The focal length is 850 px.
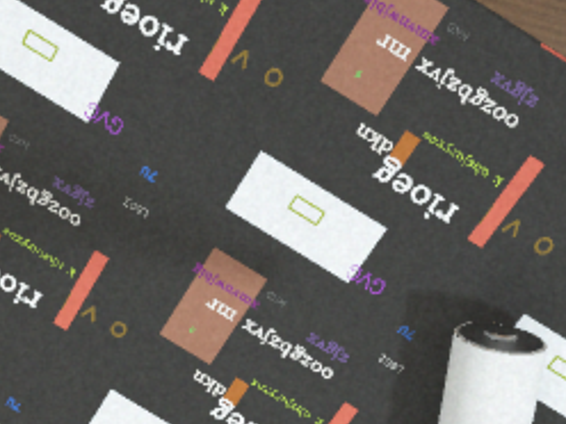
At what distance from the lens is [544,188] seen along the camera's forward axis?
0.183 meters

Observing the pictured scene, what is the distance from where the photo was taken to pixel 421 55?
17.8cm

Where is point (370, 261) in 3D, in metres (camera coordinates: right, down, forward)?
(0.019, 0.011, 0.188)

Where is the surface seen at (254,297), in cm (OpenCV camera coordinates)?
(-0.6, 1.9, 19.0)

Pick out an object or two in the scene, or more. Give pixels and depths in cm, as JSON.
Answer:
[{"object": "box", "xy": [290, 288], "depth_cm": 18.9}]

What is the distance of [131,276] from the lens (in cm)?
19.0

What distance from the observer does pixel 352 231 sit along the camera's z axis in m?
0.186

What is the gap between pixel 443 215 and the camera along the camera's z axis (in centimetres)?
18.5

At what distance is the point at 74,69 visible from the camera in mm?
180

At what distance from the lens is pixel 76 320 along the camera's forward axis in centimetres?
19.3

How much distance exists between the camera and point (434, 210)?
0.607ft
